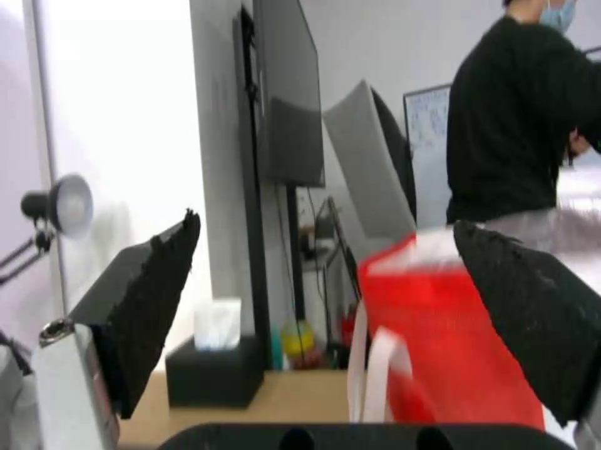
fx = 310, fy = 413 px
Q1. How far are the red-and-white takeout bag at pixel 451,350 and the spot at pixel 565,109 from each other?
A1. 37.5 in

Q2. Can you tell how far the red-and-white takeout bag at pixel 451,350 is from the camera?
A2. 8.4 in

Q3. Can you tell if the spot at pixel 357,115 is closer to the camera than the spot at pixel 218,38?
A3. No

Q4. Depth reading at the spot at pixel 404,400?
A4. 9.6 in

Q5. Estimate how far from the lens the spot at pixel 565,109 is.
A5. 33.7 in

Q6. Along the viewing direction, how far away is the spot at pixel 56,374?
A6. 2.4 in

